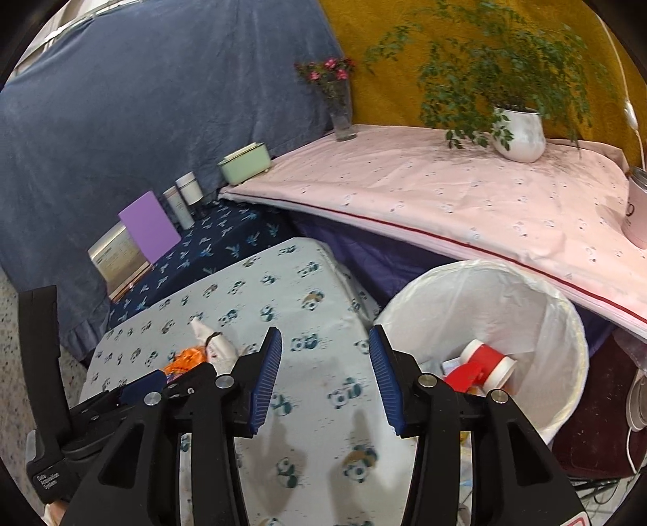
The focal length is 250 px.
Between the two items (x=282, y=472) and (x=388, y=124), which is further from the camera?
(x=388, y=124)

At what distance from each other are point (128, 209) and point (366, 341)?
915 mm

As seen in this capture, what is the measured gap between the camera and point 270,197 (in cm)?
66.3

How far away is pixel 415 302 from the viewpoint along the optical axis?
0.30 m

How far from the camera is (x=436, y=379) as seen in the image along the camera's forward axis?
0.08 m

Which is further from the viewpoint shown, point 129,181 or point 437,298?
point 129,181

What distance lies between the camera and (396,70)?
2.357ft

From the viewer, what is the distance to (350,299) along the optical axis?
360 millimetres

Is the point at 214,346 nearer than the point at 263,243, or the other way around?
the point at 214,346

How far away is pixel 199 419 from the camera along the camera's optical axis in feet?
0.19

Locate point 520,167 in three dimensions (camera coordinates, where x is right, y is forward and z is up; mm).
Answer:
(467, 424, 250)

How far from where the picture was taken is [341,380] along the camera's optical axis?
247 mm

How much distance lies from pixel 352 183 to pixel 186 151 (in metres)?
0.75

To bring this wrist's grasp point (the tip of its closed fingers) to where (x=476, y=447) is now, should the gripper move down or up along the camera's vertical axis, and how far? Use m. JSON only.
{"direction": "down", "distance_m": 0.022}

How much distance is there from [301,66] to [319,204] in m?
0.85

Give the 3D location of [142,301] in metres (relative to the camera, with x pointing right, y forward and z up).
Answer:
(-0.541, 0.598, -0.086)

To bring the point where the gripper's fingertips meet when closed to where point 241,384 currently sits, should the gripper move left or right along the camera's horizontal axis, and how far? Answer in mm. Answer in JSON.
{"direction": "left", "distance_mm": 30}

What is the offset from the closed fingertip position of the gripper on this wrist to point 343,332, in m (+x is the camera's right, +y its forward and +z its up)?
(0.021, 0.169, -0.036)

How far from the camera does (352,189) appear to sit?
49.0 centimetres

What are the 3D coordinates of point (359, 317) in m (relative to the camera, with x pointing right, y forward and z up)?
(0.045, 0.327, -0.060)

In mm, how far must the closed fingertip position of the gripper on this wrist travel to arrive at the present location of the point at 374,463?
143

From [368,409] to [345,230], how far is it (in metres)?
0.59

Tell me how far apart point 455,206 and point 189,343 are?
497 millimetres

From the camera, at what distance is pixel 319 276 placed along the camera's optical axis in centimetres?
39.5

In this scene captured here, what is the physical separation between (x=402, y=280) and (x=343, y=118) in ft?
2.47

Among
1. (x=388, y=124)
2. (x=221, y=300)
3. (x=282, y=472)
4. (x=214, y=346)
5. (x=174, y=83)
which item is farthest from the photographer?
(x=388, y=124)

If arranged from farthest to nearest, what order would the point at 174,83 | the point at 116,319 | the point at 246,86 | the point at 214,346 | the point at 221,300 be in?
1. the point at 246,86
2. the point at 174,83
3. the point at 116,319
4. the point at 221,300
5. the point at 214,346
